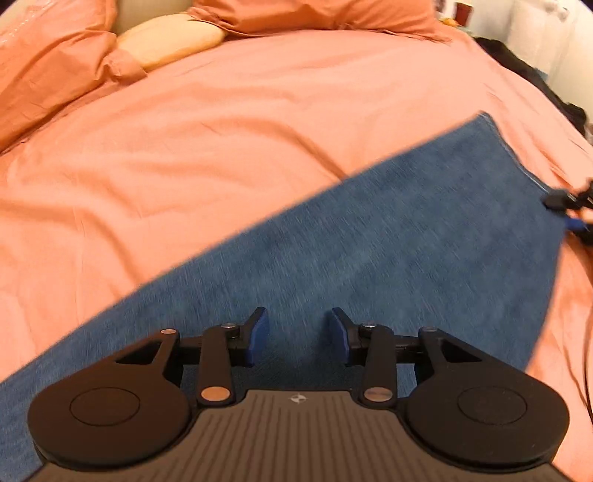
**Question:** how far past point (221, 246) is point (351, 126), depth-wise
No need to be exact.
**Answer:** around 8 centimetres

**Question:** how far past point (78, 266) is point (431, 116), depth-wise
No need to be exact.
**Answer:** around 10 centimetres

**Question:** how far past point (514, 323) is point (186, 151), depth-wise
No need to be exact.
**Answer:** around 8 centimetres

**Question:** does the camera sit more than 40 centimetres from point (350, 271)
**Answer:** no

